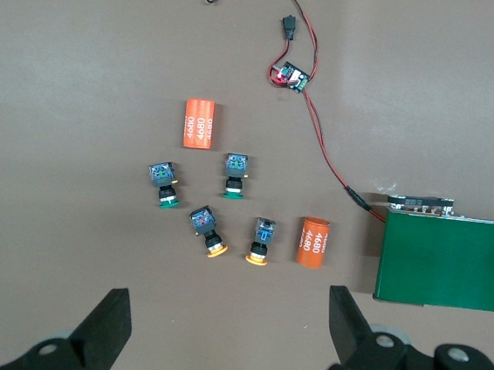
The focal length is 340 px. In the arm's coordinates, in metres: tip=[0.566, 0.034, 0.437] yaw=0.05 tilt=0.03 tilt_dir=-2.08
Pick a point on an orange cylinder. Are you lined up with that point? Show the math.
Orange cylinder: at (315, 228)
Going straight down, the gripper lands at: (252, 172)
Gap right in the picture ≈ 0.108 m
Gap up in the picture ≈ -0.090 m
Picture right, in the arm's axes = (cos(yaw), sin(yaw)) = (cos(0.05), sin(0.05)) = (0.999, 0.050)
Picture up, in the arm's axes = (-sin(yaw), cos(yaw)) = (-0.050, 0.999)
Move = gap right × picture right + gap up × picture up = 0.108 × (0.999, 0.050) + (-0.090) × (-0.050, 0.999) = (0.112, -0.085) m
Goal = tip + move = (0.566, 0.034) + (0.112, -0.085) = (0.678, -0.051) m
Length of the move = √(0.112² + (-0.085)²) = 0.141 m
Lined up (within 0.02 m)? 0.141 ≥ 0.02, so no
